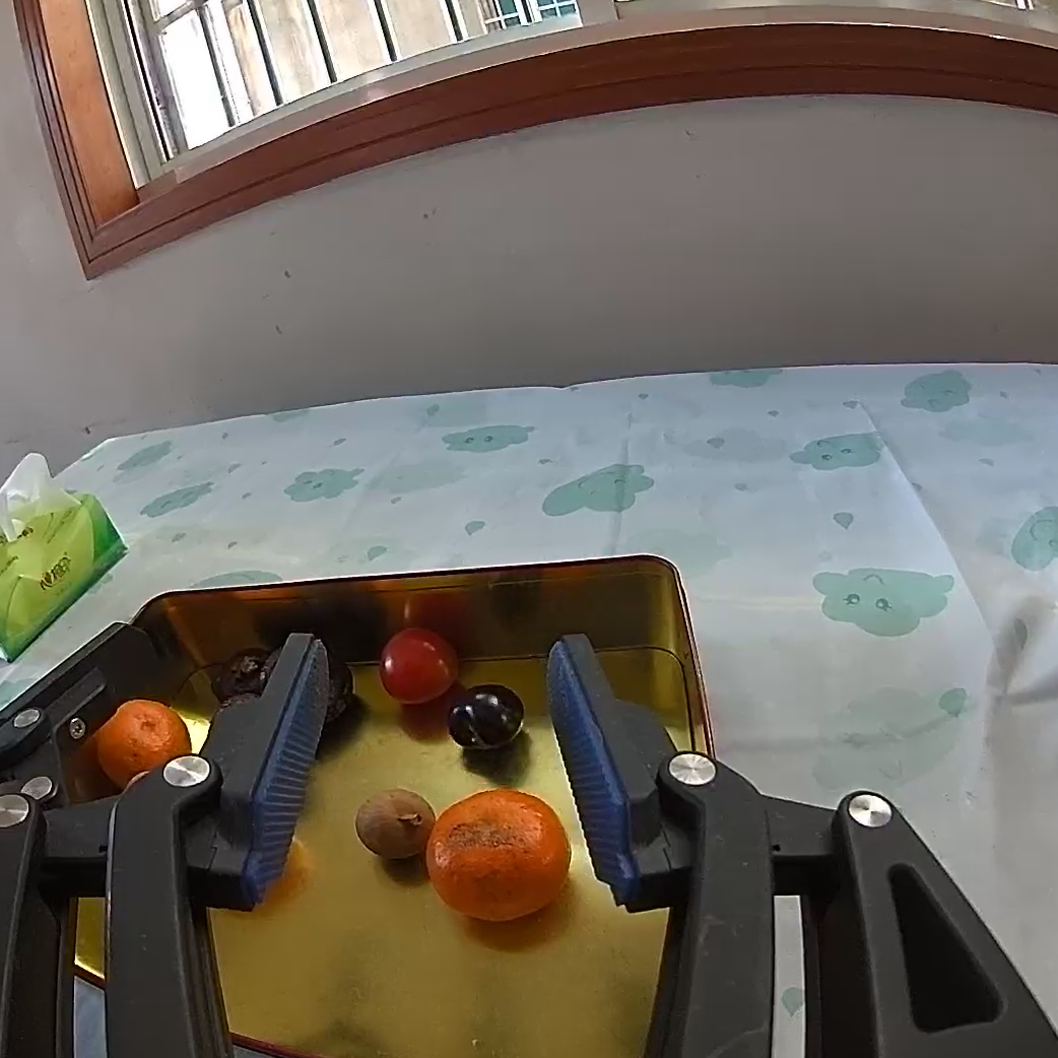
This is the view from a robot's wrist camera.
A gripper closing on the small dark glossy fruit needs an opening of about 2.7 cm.
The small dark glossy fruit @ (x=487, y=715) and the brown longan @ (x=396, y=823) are 5.2 cm apart.
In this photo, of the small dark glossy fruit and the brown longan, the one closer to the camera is the brown longan.
